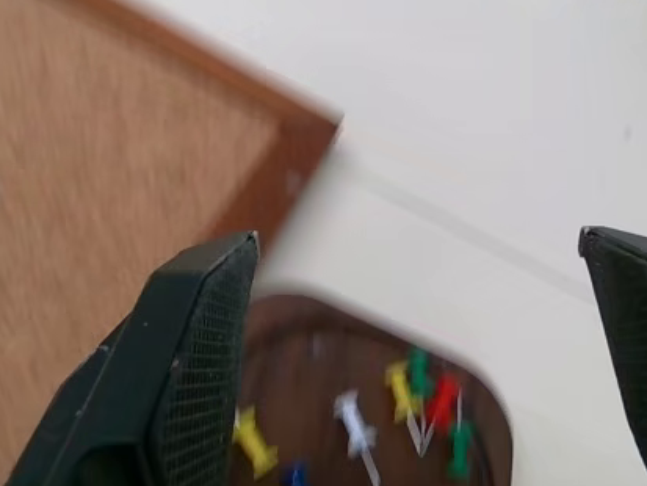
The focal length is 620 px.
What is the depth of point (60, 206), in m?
0.17
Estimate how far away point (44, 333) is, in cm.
14.6
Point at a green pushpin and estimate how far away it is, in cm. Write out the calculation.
Pixel: (462, 433)
Edge pixels: (459, 480), (462, 422)
Span in pixels = √((462 − 459)² + (480 − 422)²) = 58 px
True span ≈ 1.6 cm
Depth = focal length × true span / span in pixels = 620 × 1.6 / 58 = 17.1 cm
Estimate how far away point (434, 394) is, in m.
0.18
